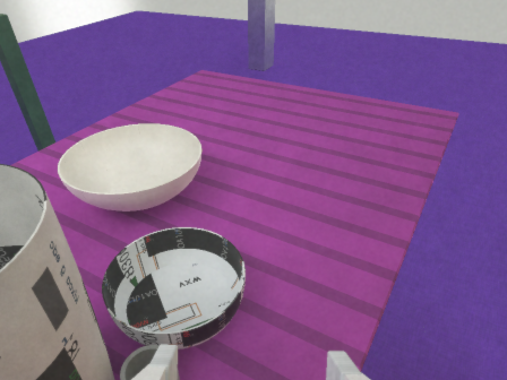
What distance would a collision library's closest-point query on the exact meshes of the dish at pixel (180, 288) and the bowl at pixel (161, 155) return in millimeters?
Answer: 50 mm
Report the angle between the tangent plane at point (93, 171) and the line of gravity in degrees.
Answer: 46°
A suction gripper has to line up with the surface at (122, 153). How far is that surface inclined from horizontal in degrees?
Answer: 47°
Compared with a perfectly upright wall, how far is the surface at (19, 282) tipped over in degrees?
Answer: 0°
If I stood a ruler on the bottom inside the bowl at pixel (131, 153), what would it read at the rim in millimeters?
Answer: 53 mm
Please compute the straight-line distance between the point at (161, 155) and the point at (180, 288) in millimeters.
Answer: 231 mm
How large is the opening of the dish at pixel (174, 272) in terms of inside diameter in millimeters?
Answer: 118 mm
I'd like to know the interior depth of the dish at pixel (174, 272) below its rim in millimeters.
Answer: 37 mm
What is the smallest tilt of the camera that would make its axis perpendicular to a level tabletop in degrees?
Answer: 56°
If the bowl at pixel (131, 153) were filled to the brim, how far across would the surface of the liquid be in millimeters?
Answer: 164 mm
